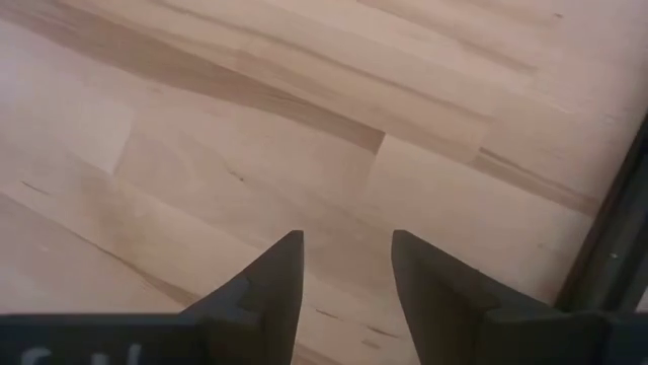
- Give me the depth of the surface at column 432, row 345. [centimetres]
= 7.9
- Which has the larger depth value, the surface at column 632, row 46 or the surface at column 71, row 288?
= surface at column 71, row 288
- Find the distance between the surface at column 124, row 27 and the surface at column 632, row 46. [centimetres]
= 30.0
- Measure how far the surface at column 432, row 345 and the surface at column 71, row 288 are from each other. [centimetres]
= 24.3
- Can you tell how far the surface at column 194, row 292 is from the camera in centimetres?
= 20.5
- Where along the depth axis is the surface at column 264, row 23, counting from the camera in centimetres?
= 20.2
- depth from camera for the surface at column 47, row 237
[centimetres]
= 22.3
